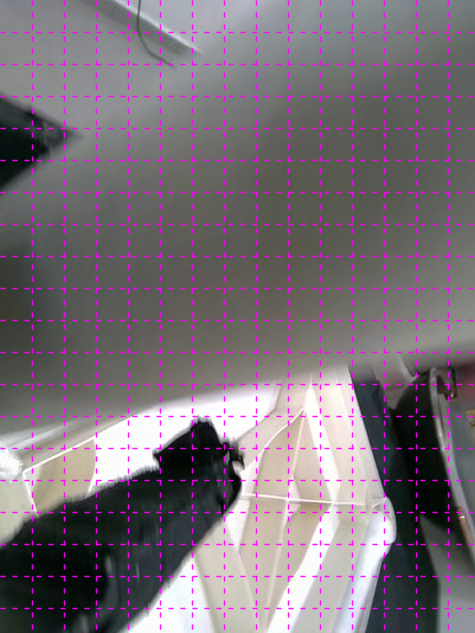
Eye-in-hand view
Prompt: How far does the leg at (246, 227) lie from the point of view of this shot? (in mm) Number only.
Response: 49

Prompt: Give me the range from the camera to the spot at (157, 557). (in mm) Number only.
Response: 61

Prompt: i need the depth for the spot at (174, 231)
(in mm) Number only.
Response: 52

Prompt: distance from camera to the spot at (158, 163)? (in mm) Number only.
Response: 54

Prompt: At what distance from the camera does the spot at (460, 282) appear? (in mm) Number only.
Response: 46

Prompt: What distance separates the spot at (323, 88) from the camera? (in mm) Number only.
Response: 48

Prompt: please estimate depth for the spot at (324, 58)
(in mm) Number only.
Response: 49

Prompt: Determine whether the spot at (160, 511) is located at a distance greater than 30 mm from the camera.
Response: Yes.

